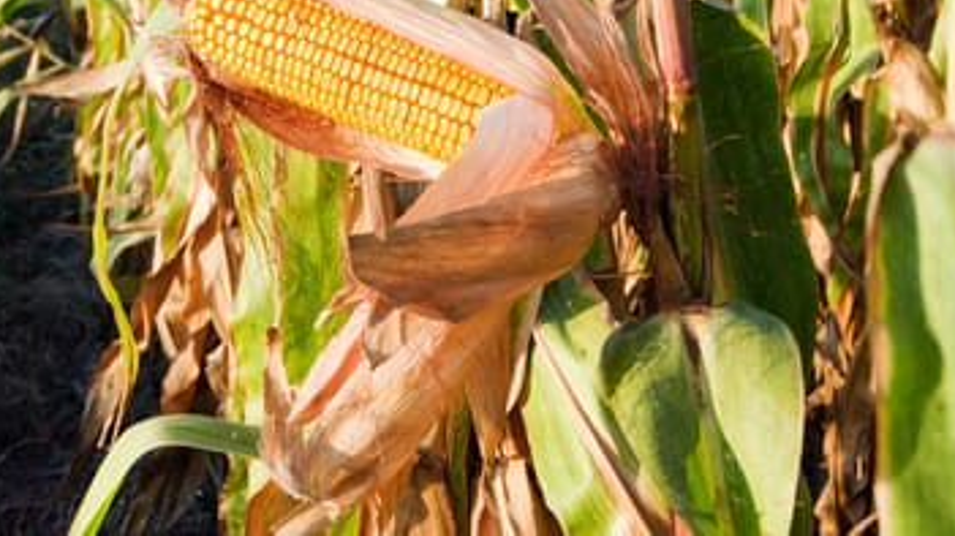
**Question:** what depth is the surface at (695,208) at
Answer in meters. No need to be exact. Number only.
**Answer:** 0.83

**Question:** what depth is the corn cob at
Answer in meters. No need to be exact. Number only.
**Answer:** 0.88

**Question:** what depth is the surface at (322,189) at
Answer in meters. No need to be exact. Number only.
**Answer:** 1.05

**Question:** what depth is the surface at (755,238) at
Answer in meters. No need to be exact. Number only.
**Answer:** 0.90

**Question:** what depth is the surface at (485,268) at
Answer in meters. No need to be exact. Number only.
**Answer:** 0.80

